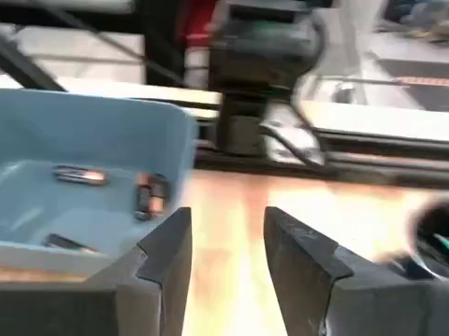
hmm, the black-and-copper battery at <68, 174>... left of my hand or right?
left

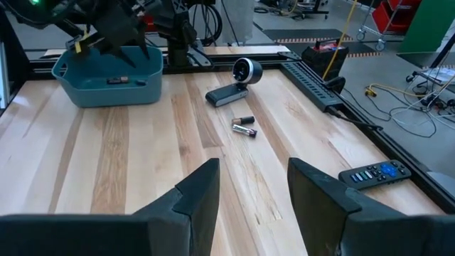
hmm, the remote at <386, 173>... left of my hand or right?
right

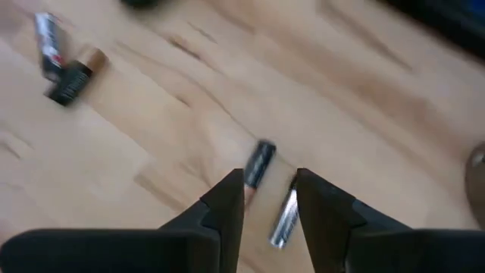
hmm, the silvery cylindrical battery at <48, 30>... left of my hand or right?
left

